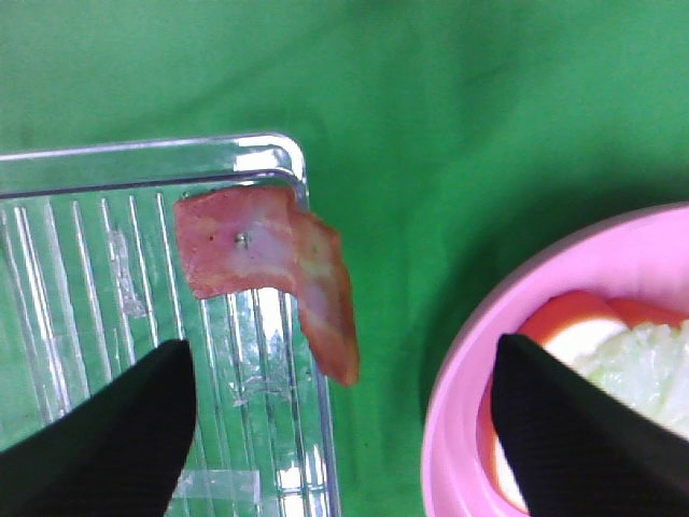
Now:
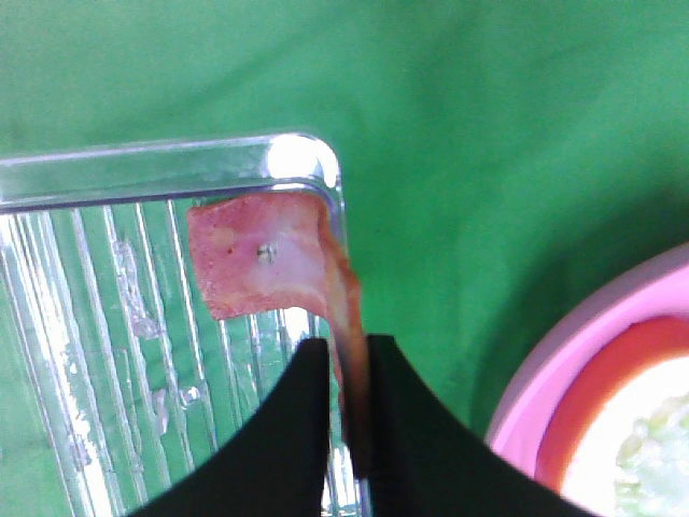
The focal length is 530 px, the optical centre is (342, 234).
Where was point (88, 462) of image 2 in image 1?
hidden
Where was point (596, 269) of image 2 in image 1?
[520, 252]
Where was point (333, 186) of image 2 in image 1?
[300, 179]
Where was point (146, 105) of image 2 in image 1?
[140, 112]
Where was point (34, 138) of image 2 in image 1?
[40, 140]
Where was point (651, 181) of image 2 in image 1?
[561, 178]
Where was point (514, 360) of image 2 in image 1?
[454, 331]
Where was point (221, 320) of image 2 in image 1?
[202, 299]
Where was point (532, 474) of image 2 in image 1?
[472, 430]
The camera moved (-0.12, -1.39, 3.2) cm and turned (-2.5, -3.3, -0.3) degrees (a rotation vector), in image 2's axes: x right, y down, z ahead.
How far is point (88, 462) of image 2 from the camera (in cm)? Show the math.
In image 1: hidden, so can't triangulate
Depth ~ 21.2 cm
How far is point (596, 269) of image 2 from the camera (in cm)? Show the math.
In image 1: (520, 252)
Lens distortion: small
Corrected for the turn = (520, 252) rotated by (2.5, 3.3, 0.3) degrees = (555, 230)
Shift in x = 555 - 596 = -41 px
Pixels from centre = 555 - 342 = 213 px
Depth = (focal length * move right - pixels from centre * move ahead) / shift = (530 * (-0.12) - 213 * 3.2) / (-41) = (-63.6 - 681.6) / (-41) = -745.2 / (-41) = 18.2 cm
